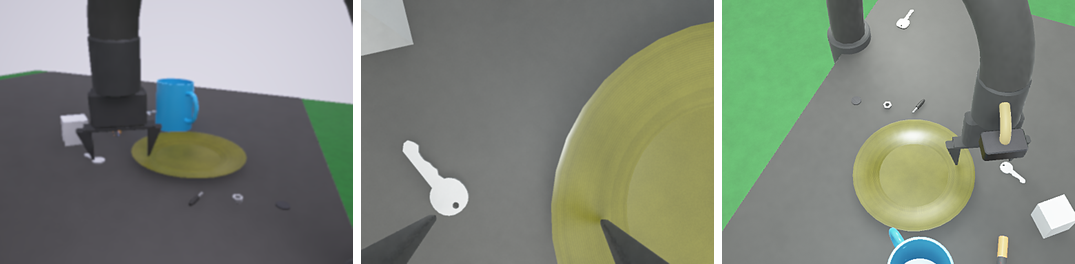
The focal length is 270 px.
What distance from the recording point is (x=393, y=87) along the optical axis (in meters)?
0.150

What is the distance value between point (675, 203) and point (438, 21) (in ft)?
0.555

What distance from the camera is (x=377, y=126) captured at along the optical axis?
0.493 feet

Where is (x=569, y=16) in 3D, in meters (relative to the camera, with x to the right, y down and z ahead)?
(0.018, -0.066, 0.152)

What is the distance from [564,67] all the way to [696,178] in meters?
0.099

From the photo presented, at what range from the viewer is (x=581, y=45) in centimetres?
15.3

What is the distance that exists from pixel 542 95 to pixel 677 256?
0.396 feet

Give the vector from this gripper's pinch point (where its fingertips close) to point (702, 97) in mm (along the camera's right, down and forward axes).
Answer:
(102, -67, 5)

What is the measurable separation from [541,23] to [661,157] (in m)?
0.102

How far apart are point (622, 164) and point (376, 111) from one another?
0.458 ft

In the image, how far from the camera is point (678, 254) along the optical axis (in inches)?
6.06

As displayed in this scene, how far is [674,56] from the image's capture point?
0.463 ft

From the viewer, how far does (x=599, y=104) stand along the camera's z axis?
0.139 m

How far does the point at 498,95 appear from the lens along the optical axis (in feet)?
0.499

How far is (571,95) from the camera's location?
154 millimetres

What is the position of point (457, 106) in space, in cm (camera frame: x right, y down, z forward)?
(-4.5, -1.4, 15.2)

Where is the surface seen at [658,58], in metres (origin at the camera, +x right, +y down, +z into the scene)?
(0.063, -0.039, 0.140)

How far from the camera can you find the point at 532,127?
0.153 m

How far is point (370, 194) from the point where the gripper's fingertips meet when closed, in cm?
8.4

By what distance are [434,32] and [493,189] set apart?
0.310 ft

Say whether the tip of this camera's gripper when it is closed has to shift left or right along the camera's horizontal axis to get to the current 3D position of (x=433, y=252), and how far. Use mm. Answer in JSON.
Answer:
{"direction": "left", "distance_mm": 49}
